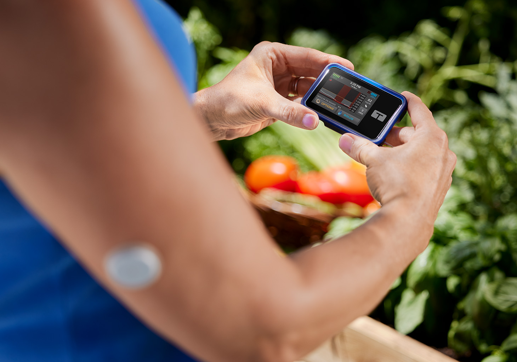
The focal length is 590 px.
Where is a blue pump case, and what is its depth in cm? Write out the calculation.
Pixel: (348, 129)
Endpoints: (310, 88), (399, 120)
Apparent span = sqrt((399 - 310)^2 + (120 - 88)^2) = 95 px
Physical span ≈ 7.3 cm
Distance = focal length * physical span / apparent span = 590 * 7.3 / 95 = 45.3 cm
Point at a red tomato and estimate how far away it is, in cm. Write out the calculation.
Pixel: (272, 173)
Endpoints: (244, 176), (297, 170)
Apparent span = sqrt((297 - 244)^2 + (176 - 170)^2) = 53 px
Physical span ≈ 7.6 cm
Distance = focal length * physical span / apparent span = 590 * 7.6 / 53 = 84.6 cm
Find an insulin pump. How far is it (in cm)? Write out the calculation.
Pixel: (355, 103)
Endpoints: (311, 87), (399, 120)
Apparent span = sqrt((399 - 311)^2 + (120 - 87)^2) = 94 px
Physical span ≈ 7.4 cm
Distance = focal length * physical span / apparent span = 590 * 7.4 / 94 = 46.4 cm
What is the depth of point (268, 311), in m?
0.274
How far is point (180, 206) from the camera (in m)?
0.262
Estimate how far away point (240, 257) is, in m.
0.269
